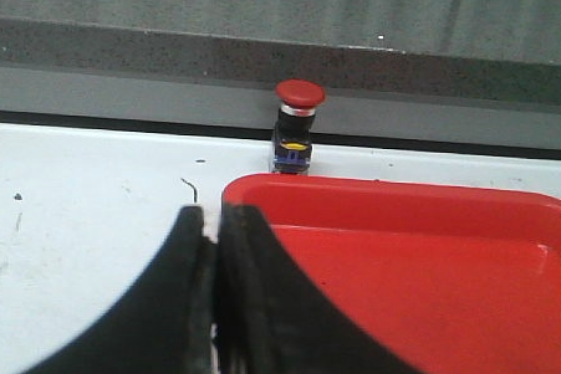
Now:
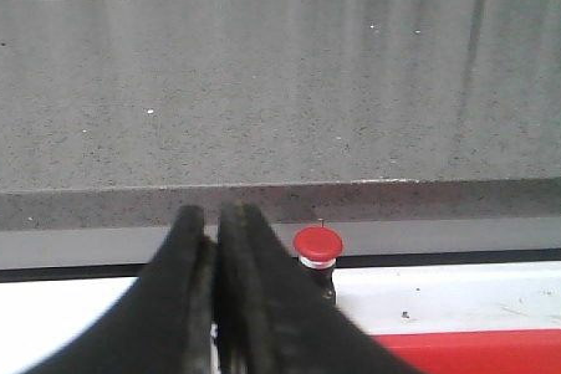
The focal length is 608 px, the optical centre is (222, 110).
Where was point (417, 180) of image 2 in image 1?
[404, 52]
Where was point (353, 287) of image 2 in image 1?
[327, 158]
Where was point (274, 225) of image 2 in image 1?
[255, 86]
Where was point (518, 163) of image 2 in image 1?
[503, 50]
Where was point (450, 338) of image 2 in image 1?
[424, 187]
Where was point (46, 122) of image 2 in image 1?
out of view
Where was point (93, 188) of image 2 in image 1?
[74, 22]
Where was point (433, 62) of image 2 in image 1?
out of view
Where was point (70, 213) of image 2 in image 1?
[46, 47]
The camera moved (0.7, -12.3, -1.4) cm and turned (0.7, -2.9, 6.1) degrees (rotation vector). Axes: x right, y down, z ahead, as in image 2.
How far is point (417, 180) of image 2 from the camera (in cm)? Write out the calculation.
Match in image 1: (404, 52)
Lens distortion: small
With the camera's turn undone = (404, 52) rotated by (-0.7, 2.9, -6.1) degrees = (431, 38)
Shift in y = 38 - 180 = -142 px
Pixels from centre = 38 - 110 = -72 px
Depth = (focal length * move down - pixels from centre * move ahead) / shift = (608 * (-12.3) - (-72) * (-1.4)) / (-142) = (-7478.4 - 100.8) / (-142) = -7579.2 / (-142) = 53.4 cm
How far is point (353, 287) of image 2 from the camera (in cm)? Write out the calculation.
Match in image 1: (327, 158)
Lens distortion: small
With the camera's turn undone = (327, 158) rotated by (-0.7, 2.9, -6.1) degrees = (364, 153)
Shift in y = 153 - 287 = -134 px
Pixels from centre = 153 - 110 = 43 px
Depth = (focal length * move down - pixels from centre * move ahead) / shift = (608 * (-12.3) - 43 * (-1.4)) / (-134) = (-7478.4 - (-60.2)) / (-134) = -7418.2 / (-134) = 55.4 cm
